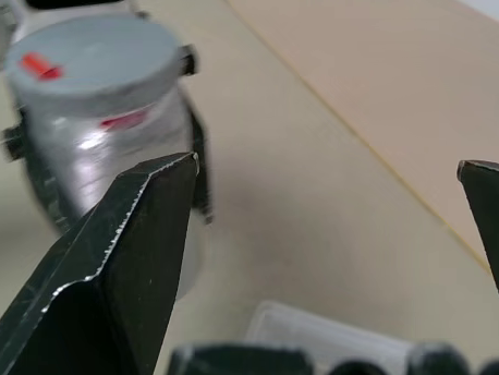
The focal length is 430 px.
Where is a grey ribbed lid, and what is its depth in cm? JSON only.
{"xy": [114, 73], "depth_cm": 12.5}
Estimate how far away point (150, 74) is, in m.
0.12
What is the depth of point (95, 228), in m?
0.06
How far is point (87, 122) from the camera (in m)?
0.12
